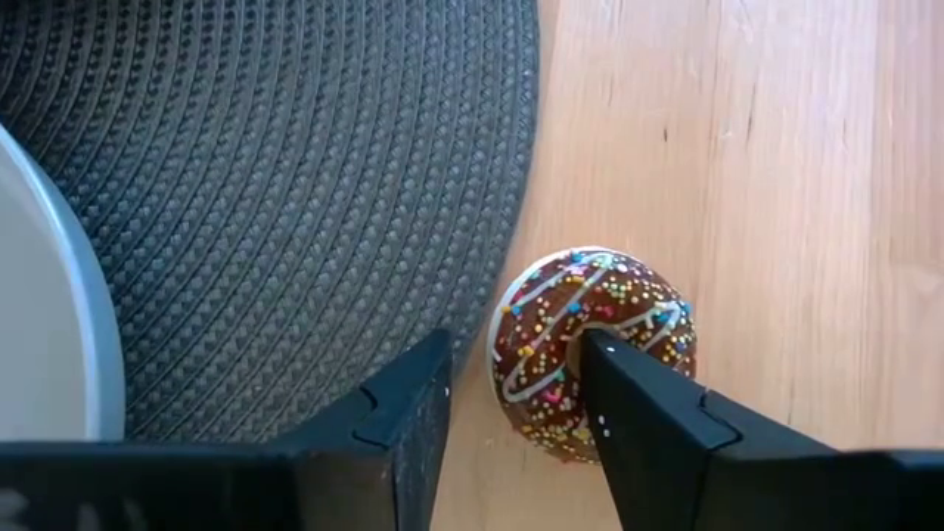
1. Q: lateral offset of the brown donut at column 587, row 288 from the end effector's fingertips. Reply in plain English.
Centering the tool tip on the brown donut calls for a sideways translation of 1.4 cm to the right.
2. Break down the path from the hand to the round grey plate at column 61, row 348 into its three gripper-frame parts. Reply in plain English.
The TCP reaches the round grey plate at column 61, row 348 after a tool-frame translation of 10.5 cm to the left, 0.1 cm up and 0.1 cm back.
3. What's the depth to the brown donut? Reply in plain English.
The brown donut appears at a camera distance of 10.3 cm.
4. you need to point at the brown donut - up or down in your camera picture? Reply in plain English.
To aim directly at the brown donut, the end effector must shift, in its own camera frame, up.
